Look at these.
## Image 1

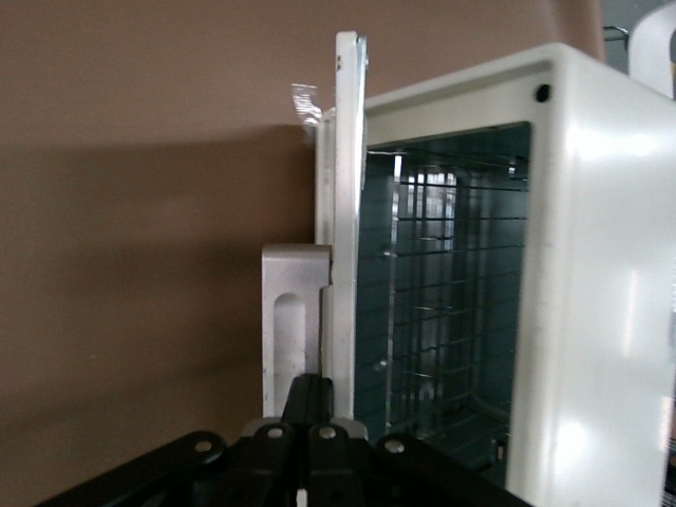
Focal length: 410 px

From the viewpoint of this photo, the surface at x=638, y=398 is 25 cm away.
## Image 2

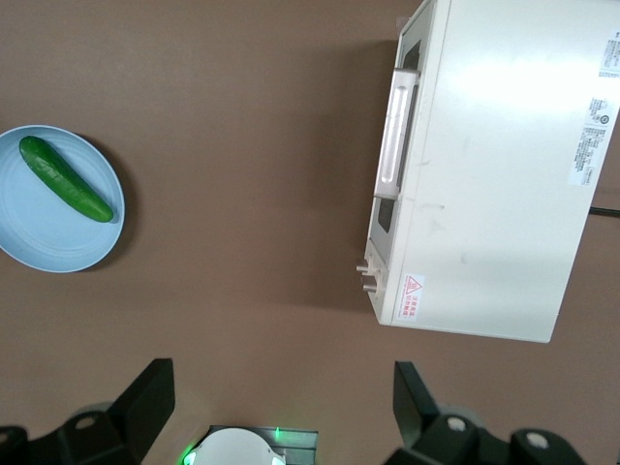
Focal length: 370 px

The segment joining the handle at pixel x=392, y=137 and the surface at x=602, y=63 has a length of 21 cm.
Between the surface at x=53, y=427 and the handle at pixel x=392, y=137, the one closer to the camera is the handle at pixel x=392, y=137.
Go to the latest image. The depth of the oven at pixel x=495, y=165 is 38 cm.
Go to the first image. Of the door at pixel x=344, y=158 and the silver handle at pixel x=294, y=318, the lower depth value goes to the door.
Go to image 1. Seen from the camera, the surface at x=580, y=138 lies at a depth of 17 cm.
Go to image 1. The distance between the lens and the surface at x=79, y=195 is 24 cm.
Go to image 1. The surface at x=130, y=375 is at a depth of 26 cm.
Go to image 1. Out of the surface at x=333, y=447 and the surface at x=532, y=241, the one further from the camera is the surface at x=532, y=241.
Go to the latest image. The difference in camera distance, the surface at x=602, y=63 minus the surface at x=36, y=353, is -29 cm.
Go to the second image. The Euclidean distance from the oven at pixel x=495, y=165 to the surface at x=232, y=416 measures 61 cm.
